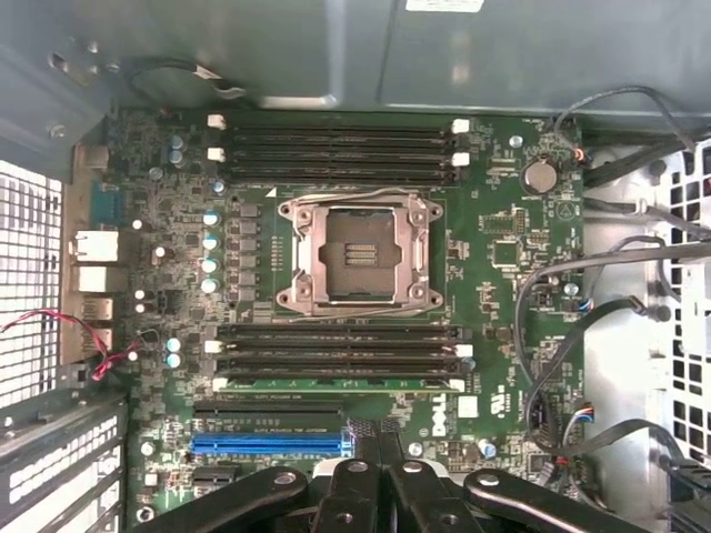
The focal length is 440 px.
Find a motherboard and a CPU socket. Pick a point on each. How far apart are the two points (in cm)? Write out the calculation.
Motherboard: pixel (327, 269), depth ≈ 27.0 cm
CPU socket: pixel (361, 244), depth ≈ 27.2 cm
Gap across the image ≈ 2.6 cm
Depth gap = 27.2 − 27.0 = 0.2 cm
Total distance = √(gap across the image² + depth gap²) = √(2.6² + 0.2²) = 2.6 cm
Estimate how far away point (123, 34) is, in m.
0.197
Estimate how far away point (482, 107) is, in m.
0.272
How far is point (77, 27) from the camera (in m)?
0.189
